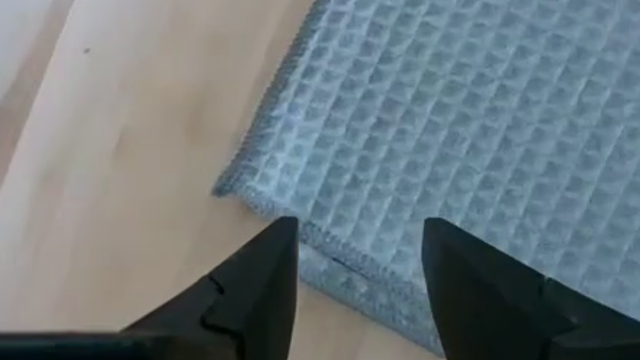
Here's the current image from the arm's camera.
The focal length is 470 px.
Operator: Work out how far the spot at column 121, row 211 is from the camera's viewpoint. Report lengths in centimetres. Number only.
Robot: 17.9
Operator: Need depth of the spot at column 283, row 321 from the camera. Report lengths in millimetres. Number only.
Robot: 87
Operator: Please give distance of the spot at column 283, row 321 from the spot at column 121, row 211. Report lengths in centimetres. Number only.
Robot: 11.6
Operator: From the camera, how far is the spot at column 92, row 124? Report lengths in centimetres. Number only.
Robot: 18.3
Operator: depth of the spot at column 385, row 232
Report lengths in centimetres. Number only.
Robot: 15.6
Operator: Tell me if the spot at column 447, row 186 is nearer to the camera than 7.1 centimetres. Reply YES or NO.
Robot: NO
